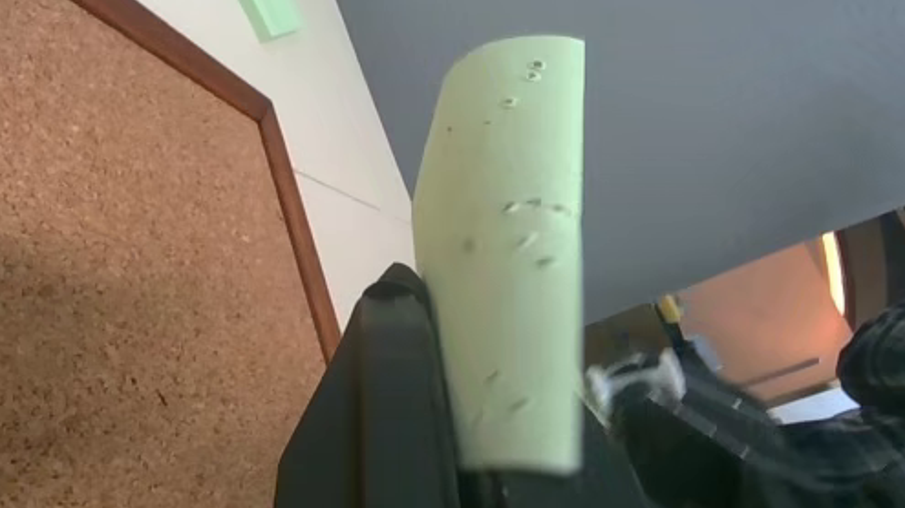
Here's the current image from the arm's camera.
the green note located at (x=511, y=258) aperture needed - 0.7 inches
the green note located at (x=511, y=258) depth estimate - 2.9 inches
